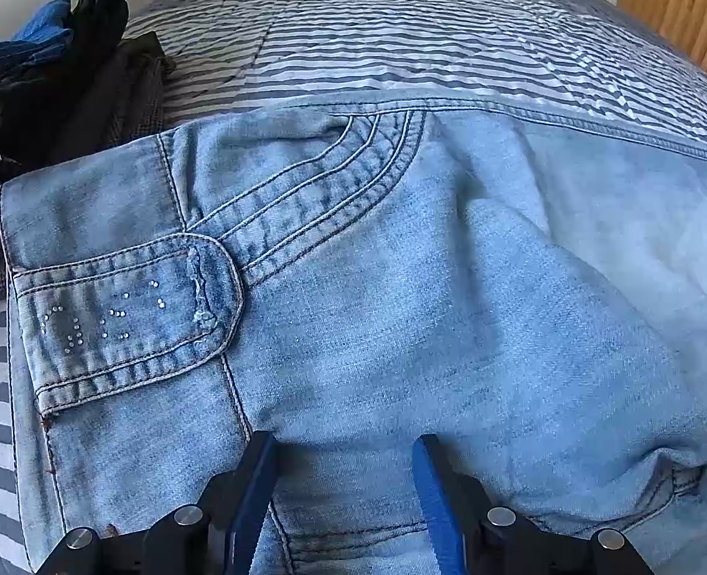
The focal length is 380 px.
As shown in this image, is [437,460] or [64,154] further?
[64,154]

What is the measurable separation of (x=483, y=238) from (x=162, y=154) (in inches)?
6.12

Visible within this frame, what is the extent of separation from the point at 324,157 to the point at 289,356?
9.7 centimetres

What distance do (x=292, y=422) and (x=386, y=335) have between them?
44 millimetres

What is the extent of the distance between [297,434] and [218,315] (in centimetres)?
5.2

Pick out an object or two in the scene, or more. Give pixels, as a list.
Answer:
- grey-and-white striped sheet (343, 42)

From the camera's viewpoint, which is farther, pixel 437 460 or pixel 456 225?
pixel 456 225

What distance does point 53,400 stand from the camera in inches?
4.27

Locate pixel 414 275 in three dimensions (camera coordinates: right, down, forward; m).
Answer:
(0.023, -0.005, 0.143)

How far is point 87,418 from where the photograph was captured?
112 mm

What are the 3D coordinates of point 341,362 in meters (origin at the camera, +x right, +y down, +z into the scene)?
(-0.004, 0.025, 0.129)

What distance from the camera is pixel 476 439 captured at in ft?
0.392

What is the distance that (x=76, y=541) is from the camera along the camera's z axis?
2.02 inches

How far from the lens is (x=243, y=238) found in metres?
0.150

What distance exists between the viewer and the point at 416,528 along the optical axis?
0.107 metres

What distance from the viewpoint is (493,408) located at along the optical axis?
123mm

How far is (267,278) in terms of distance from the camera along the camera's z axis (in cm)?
14.2

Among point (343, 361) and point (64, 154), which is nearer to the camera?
point (343, 361)
